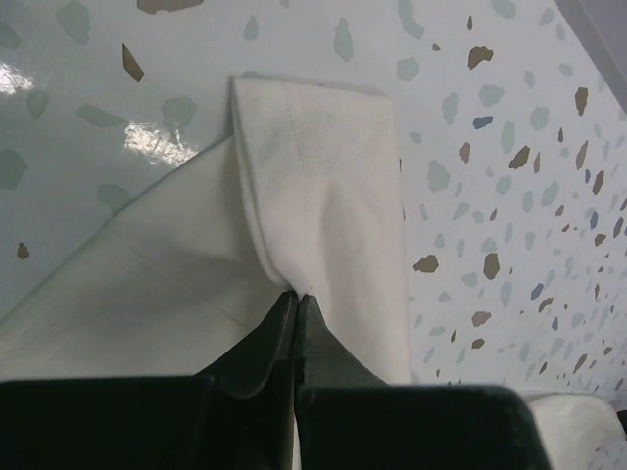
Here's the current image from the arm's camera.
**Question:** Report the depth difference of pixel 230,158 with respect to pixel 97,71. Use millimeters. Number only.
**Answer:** 26

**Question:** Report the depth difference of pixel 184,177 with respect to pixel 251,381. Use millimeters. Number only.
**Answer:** 66

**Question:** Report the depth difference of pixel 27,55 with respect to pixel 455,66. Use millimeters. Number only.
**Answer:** -82

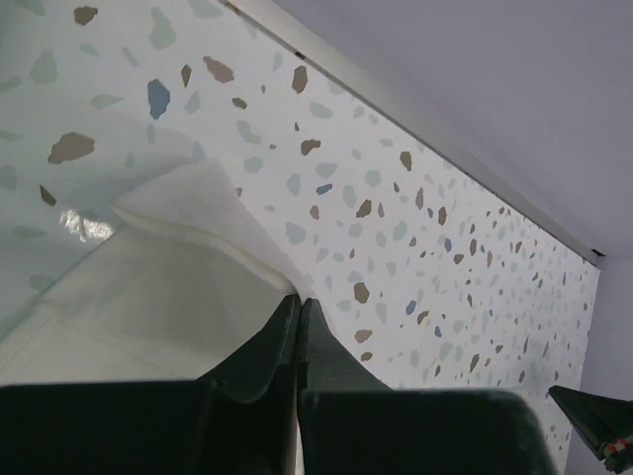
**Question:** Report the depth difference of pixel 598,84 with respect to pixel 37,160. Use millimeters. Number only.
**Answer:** 81

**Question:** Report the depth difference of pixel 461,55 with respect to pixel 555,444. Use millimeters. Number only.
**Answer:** -365

